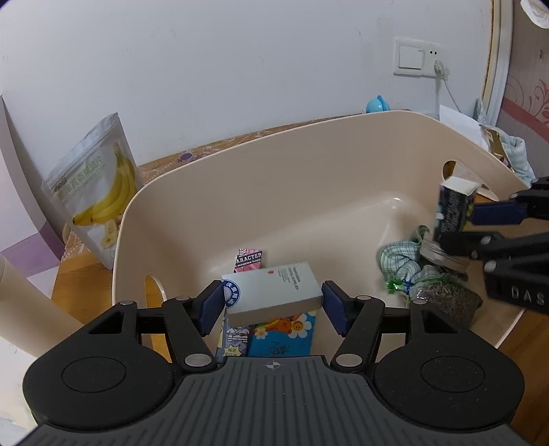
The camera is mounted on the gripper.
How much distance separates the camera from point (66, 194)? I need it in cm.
19

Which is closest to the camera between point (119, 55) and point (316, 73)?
point (119, 55)

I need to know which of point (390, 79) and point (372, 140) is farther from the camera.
point (390, 79)

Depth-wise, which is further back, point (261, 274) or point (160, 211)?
point (160, 211)

